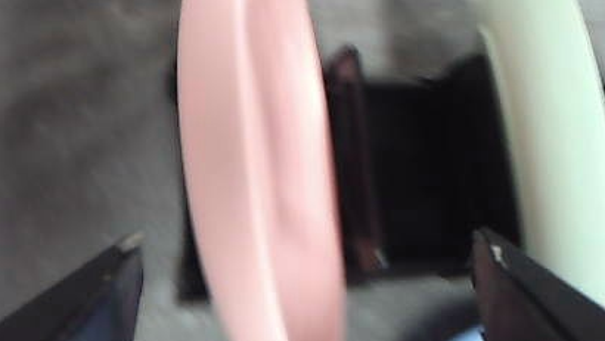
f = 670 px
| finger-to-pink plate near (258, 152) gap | 2.9 inches. |
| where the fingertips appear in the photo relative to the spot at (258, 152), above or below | Below. |
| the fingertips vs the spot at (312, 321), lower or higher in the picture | Higher. |
